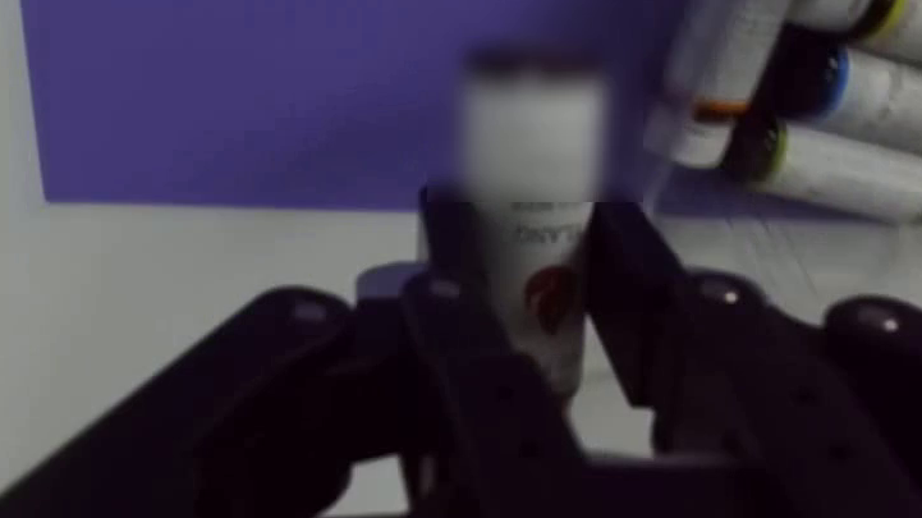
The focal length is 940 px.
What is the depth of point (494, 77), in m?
0.154
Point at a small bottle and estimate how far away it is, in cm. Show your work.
Position in the image: (802, 164)
Endpoints: (851, 212), (867, 144)
Apparent span = √((867 - 851)² + (212 - 144)²) = 70 px
Real span ≈ 2.1 cm
Distance from the camera = focal length · real span / apparent span = 940 · 2.1 / 70 = 28.2 cm
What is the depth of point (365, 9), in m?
0.258
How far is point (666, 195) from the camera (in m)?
0.288
